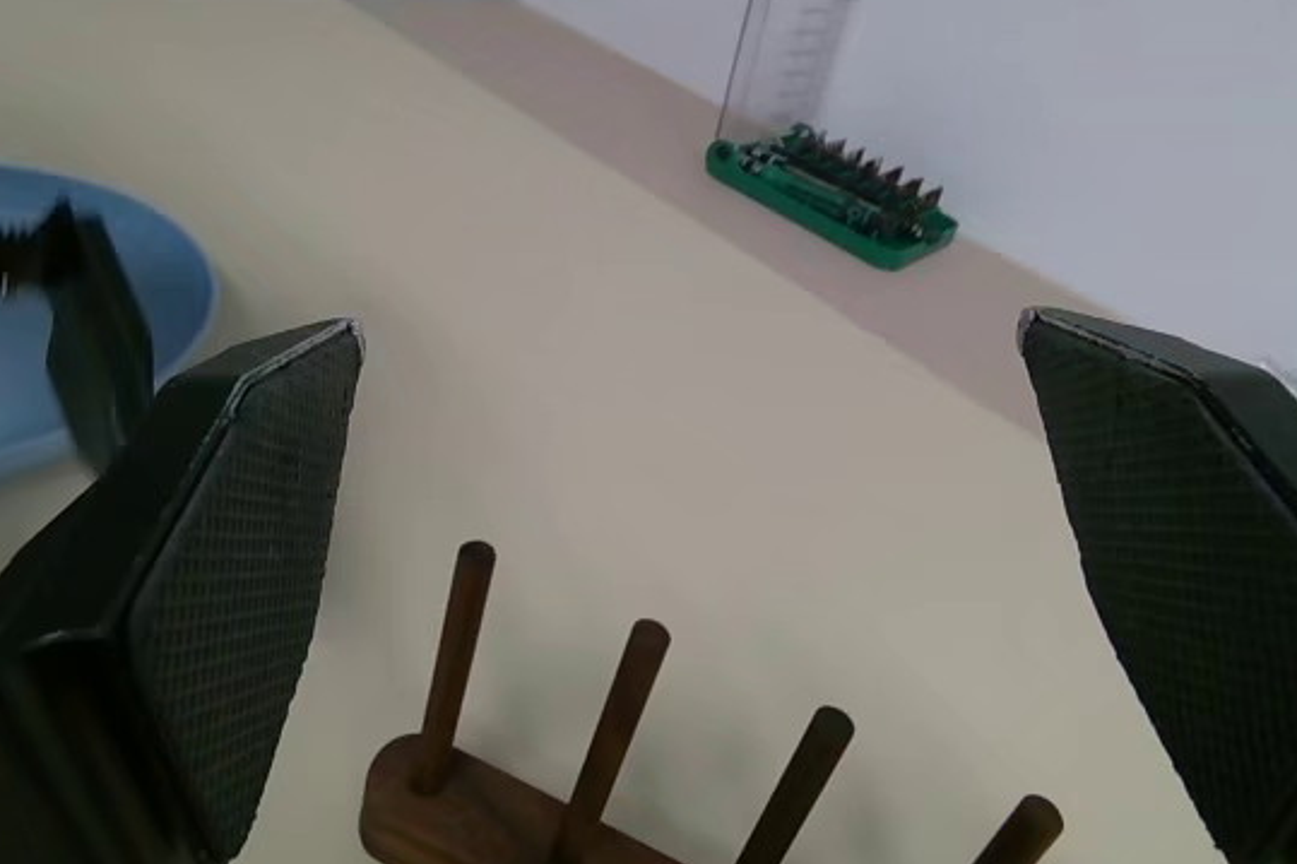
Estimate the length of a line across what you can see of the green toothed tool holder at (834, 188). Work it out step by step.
Actual size ≈ 15.4 cm
Edge pixels: (745, 142), (945, 247)
Apparent size = √((945 - 745)² + (247 - 142)²) = 226 px
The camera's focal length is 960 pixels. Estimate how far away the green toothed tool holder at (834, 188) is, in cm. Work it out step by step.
Depth = focal length × actual size / apparent size = 960 × 15.4 / 226 = 65.4 cm
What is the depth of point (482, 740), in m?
0.255
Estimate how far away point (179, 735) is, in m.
0.062
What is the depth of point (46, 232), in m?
0.212
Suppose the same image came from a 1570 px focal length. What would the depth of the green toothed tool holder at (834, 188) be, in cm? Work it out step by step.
Depth = focal length × actual size / apparent size = 1570 × 15.4 / 226 = 107.0 cm
